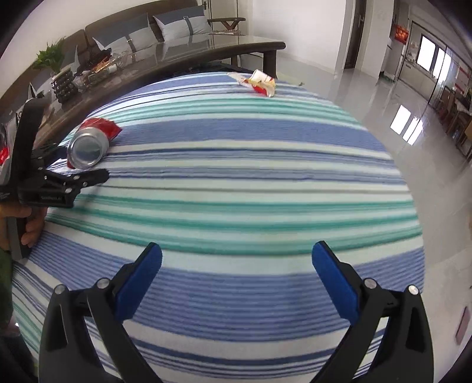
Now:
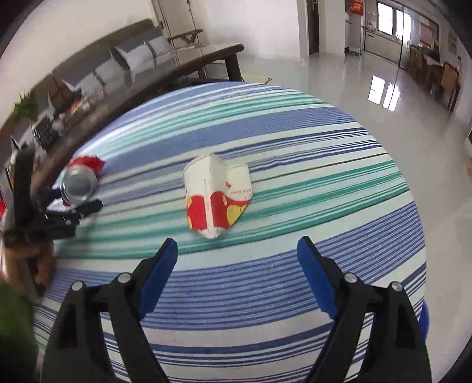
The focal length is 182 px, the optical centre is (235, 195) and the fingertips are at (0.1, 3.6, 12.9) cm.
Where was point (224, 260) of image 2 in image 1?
[232, 270]
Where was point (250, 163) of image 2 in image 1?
[281, 169]
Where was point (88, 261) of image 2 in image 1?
[82, 234]
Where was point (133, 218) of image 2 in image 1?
[140, 199]
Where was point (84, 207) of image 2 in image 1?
[89, 175]
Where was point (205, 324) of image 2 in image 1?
[201, 332]
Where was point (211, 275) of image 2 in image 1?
[215, 284]
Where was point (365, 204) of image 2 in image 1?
[382, 240]
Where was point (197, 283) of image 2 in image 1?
[201, 288]
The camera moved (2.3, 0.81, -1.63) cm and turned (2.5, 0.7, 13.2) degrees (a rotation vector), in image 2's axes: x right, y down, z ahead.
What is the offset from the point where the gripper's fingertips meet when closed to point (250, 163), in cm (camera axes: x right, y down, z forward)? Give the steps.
Match in image 1: (281, 169)
Lens distortion: small
Without the rotation = (281, 169) rotated by (-2.5, -0.7, -13.2) degrees = (272, 168)
Shift in x = 272 − 250 = 22 px
Pixels from centre = 272 − 235 = 37 px
Depth = (focal length × move right − pixels from centre × move ahead) ÷ shift = (182 × 2.3 − 37 × (-1.63)) ÷ 22 = (418.6 − (-60.31)) ÷ 22 = 478.91 ÷ 22 = 21.8 cm
Right of the camera ≈ 1.8 cm
Down from the camera ≈ -4.0 cm
From the fingertips = (right, down, depth) − fingertips = (1.8, -4.0, 21.8) − (0.1, 3.6, 12.9) = (1.7, -7.6, 8.9) cm
Between the fingers? no
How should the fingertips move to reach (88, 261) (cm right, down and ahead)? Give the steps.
Match in image 1: (82, 234)
Lens distortion: large, but it has little effect on this depth
Without the rotation = (82, 234) rotated by (-2.5, -0.7, -13.2) degrees = (90, 278)
Shift in y = 278 − 261 = 17 px
Pixels from centre = 278 − 195 = 83 px
Depth = (focal length × move down − pixels from centre × move ahead) ÷ shift = (182 × 0.81 − 83 × (-1.63)) ÷ 17 = (147.42 − (-135.29)) ÷ 17 = 282.71 ÷ 17 = 16.6 cm
Right of the camera ≈ -19.0 cm
Down from the camera ≈ 8.5 cm
From the fingertips = (right, down, depth) − fingertips = (-19.0, 8.5, 16.6) − (0.1, 3.6, 12.9) = (-19.1, 4.9, 3.7) cm
Between the fingers? no
